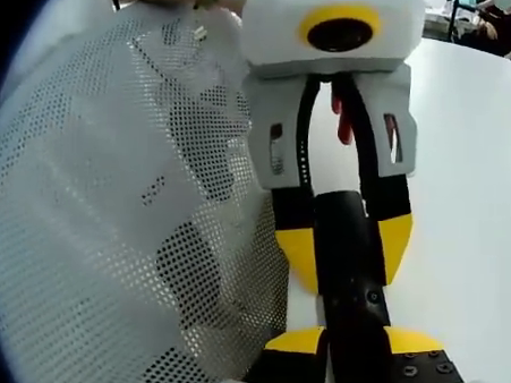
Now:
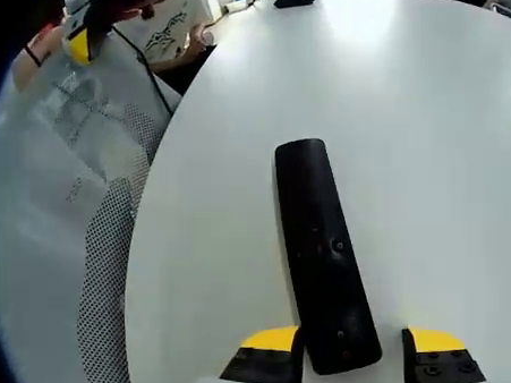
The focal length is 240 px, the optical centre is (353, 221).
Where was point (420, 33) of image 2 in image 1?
[506, 102]
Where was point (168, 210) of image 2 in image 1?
hidden
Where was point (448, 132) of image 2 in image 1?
out of view
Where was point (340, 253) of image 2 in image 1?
moved
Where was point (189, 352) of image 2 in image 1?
out of view
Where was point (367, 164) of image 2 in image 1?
out of view
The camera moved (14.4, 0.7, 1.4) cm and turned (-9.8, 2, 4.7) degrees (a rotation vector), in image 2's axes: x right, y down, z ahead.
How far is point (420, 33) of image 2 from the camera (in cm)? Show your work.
Same point in image 1: (506, 102)
Lens distortion: too large to triangulate
Depth by eye ≈ 29.0 cm
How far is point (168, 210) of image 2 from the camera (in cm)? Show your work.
Same point in image 1: hidden, so can't triangulate
Depth by eye ≈ 15.7 cm
